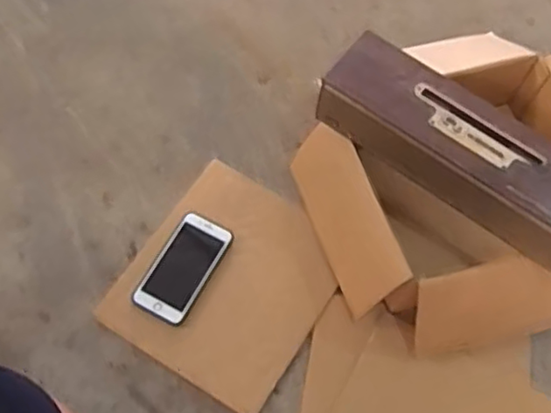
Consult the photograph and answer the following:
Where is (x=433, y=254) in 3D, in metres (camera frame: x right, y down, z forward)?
(0.222, 0.069, 0.906)

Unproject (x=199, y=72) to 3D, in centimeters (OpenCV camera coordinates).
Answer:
(-12.5, -21.8, 107.6)

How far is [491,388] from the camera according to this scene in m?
0.847

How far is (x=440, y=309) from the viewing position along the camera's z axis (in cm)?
80.7

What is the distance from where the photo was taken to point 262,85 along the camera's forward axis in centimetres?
105.8

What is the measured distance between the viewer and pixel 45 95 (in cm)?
102.1

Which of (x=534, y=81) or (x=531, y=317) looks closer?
(x=531, y=317)

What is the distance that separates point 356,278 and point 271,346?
0.150 metres

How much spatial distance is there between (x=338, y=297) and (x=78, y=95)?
1.711ft

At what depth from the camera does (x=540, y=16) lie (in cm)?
115.4

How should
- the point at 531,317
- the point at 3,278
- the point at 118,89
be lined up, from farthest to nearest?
the point at 118,89, the point at 3,278, the point at 531,317

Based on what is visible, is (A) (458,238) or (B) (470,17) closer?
(A) (458,238)

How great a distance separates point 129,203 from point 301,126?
0.289 m

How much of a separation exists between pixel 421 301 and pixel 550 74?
1.279ft

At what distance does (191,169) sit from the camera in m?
0.983

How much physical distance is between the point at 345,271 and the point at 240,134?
29.7cm

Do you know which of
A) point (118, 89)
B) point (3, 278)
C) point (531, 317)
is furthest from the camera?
point (118, 89)

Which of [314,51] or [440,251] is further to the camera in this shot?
[314,51]

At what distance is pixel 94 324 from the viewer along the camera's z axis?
0.877 m

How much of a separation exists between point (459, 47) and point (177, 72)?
0.449 meters

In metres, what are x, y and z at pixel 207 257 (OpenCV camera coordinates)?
(-0.097, 0.073, 0.912)

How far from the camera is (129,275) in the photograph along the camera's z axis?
0.903 metres

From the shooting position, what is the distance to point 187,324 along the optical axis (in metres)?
0.875
